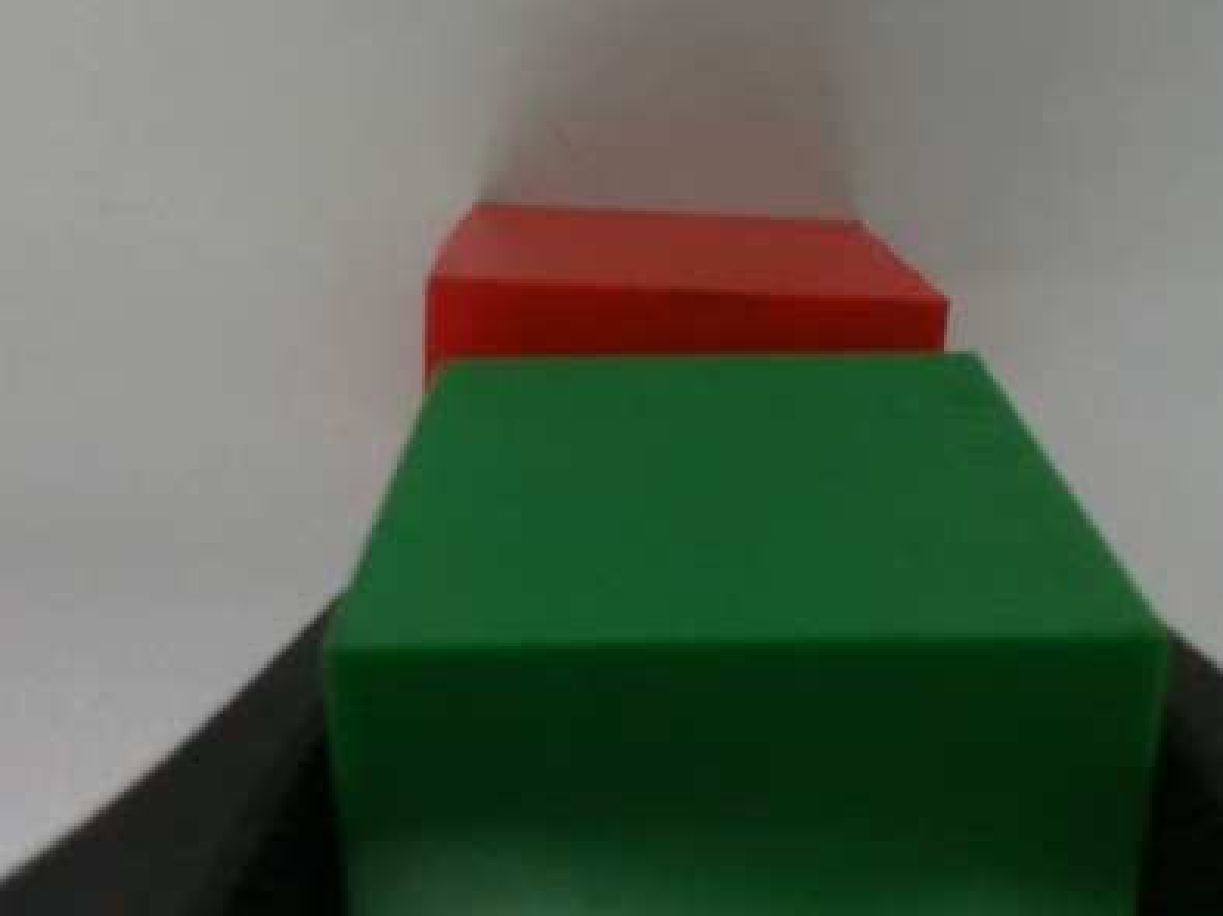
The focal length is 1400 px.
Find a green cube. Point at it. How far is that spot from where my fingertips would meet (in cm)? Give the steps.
Where the fingertips would meet: pixel (736, 743), depth ≈ 11.9 cm
Green cube: pixel (749, 638), depth ≈ 8.1 cm
Forward = object depth − fingertip depth = 8.1 − 11.9 = -3.8 cm
Right of the fingertips ≈ -0.2 cm
Down from the fingertips ≈ -1.6 cm
Straight-line distance = √(forward² + right² + down²) = √((-3.8)² + (-0.2)² + (-1.6)²) = 4.1 cm
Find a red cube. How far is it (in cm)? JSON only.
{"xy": [557, 281], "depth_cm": 13.5}
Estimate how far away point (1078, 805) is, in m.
0.086
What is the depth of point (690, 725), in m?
0.081
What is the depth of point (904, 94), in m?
0.180
